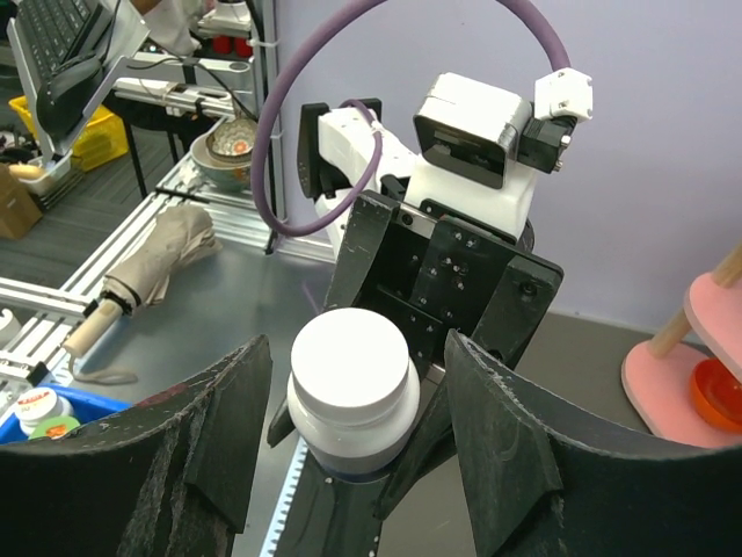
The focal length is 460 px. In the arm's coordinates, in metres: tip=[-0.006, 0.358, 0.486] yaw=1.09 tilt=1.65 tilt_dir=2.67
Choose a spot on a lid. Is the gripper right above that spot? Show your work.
Lid: pixel (349, 354)
Spot straight below the gripper: (359, 347)
Gap right in the picture ~ -0.003 m
Gap up in the picture ~ -0.003 m
Picture right, in the arm's axes = (cos(yaw), sin(yaw)) = (cos(1.09), sin(1.09)) = (0.462, 0.887)
Picture up, in the arm's axes = (-sin(yaw), cos(yaw)) = (-0.887, 0.462)
Move = gap right * picture right + gap up * picture up = -0.003 * (0.462, 0.887) + (-0.003) * (-0.887, 0.462) = (0.001, -0.004) m
Target = tip + move = (-0.006, 0.358) + (0.001, -0.004) = (-0.005, 0.354) m
Length of the move = sqrt(0.001**2 + (-0.004)**2) = 0.004 m
Lined up (within 0.02 m)? 0.004 < 0.02, so yes
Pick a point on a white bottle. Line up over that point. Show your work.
White bottle: pixel (354, 383)
Spot straight below the gripper: (359, 347)
Gap right in the picture ~ -0.001 m
Gap up in the picture ~ -0.013 m
Picture right, in the arm's axes = (cos(yaw), sin(yaw)) = (cos(1.09), sin(1.09)) = (0.462, 0.887)
Picture up, in the arm's axes = (-sin(yaw), cos(yaw)) = (-0.887, 0.462)
Move = gap right * picture right + gap up * picture up = -0.001 * (0.462, 0.887) + (-0.013) * (-0.887, 0.462) = (0.011, -0.007) m
Target = tip + move = (-0.006, 0.358) + (0.011, -0.007) = (0.005, 0.351) m
Length of the move = sqrt(0.011**2 + (-0.007)**2) = 0.013 m
Already lined up (within 0.02 m)? 0.013 < 0.02, so yes
